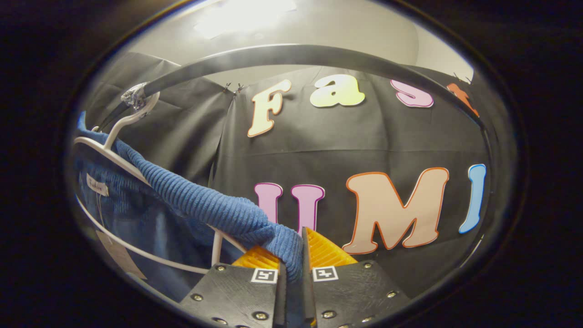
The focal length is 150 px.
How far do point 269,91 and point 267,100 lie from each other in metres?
0.084

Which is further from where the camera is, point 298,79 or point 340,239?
point 298,79

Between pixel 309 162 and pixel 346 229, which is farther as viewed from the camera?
pixel 309 162

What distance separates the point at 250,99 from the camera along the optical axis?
79.8 centimetres

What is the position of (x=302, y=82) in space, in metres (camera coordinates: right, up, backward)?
(0.052, 0.520, -0.642)

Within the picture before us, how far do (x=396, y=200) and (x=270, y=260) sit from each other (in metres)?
0.403

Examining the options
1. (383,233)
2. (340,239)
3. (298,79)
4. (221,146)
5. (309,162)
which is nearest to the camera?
(383,233)

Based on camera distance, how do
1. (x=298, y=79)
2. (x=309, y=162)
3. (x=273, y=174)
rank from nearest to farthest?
(x=309, y=162) < (x=273, y=174) < (x=298, y=79)

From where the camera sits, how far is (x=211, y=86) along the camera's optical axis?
0.734 metres

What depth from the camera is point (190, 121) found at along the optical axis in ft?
1.993

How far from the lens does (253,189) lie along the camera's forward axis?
591 millimetres

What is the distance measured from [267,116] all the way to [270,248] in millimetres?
671

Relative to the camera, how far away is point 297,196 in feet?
1.605

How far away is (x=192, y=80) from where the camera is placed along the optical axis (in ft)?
1.926

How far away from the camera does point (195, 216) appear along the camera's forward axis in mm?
92

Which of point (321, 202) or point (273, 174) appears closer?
point (321, 202)

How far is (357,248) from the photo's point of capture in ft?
1.173

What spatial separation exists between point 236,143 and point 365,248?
790 millimetres

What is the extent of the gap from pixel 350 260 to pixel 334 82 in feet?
2.430

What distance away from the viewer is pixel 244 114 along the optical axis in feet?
2.528

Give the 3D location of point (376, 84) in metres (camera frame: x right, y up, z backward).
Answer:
(0.388, 0.436, -0.467)

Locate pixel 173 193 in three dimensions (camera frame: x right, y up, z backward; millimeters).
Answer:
(-99, -25, -87)

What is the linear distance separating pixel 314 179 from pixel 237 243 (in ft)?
1.269
